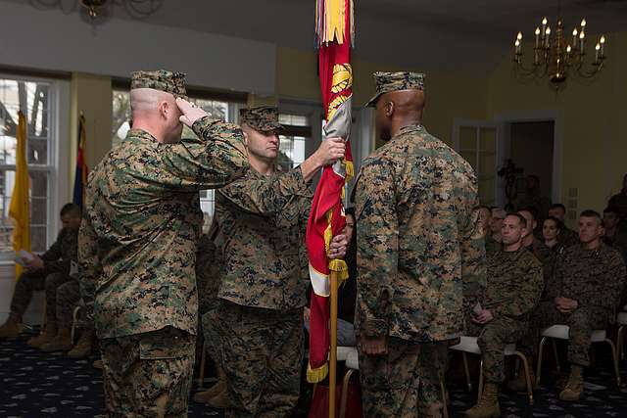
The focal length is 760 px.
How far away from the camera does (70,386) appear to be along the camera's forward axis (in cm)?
473

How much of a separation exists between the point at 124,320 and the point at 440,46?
765 cm

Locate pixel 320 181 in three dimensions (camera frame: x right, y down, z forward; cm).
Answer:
(3, -10, 288)

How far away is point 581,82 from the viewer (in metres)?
9.41

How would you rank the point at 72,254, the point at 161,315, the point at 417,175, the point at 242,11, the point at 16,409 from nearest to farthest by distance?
the point at 161,315 < the point at 417,175 < the point at 16,409 < the point at 72,254 < the point at 242,11

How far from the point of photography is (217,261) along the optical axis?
509cm

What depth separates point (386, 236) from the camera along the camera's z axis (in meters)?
2.55

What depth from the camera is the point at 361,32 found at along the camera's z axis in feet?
27.4

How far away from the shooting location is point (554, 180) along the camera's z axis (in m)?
9.74

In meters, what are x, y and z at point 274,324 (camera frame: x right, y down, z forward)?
(-0.16, 0.47, 3.06)

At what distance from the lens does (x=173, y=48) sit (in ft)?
23.5

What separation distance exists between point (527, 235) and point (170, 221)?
3707mm

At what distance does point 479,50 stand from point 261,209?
24.7ft

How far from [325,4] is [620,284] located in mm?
3318

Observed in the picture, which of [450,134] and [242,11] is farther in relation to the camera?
[450,134]

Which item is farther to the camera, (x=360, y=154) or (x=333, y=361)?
(x=360, y=154)

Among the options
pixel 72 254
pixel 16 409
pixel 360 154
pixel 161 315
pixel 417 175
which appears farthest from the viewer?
pixel 360 154

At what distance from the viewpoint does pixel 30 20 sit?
6.37 metres

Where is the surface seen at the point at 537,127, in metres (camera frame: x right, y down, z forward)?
(3.42, -1.24, 11.57)

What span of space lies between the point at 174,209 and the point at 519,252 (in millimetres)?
3034

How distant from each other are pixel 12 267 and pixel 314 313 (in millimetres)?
4740

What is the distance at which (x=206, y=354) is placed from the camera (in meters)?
5.08

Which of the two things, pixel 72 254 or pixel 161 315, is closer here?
pixel 161 315
